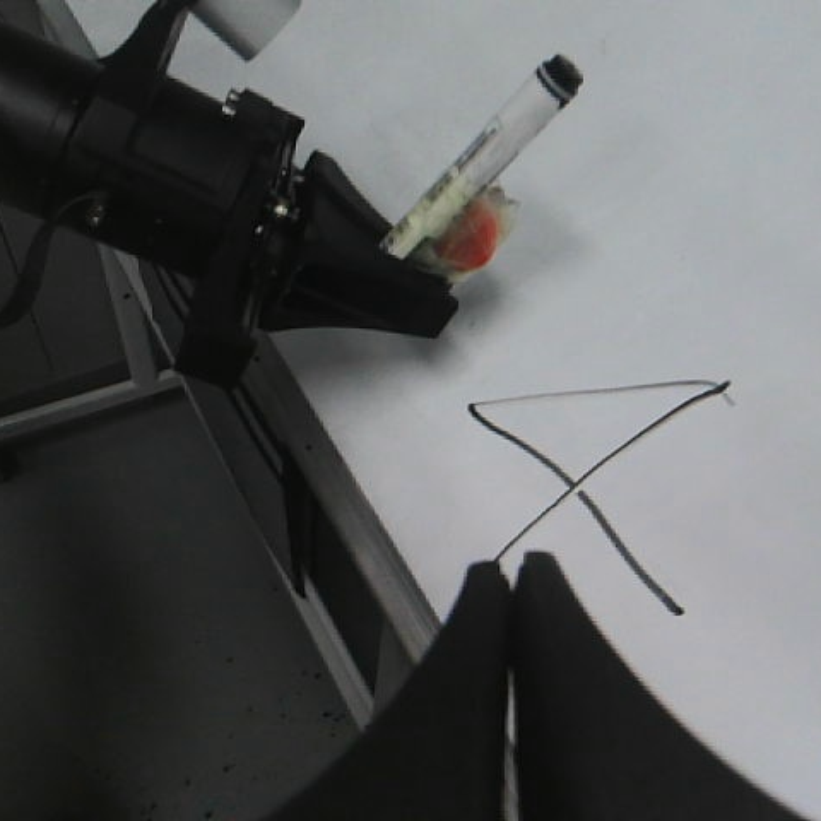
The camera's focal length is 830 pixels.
What's the overall length of the marker in mm? Digits only. 94
camera to the marker distance pls
I need it in mm. Digits only. 264
Am I right that the marker is wider than 26 millimetres? (Y/N) N.
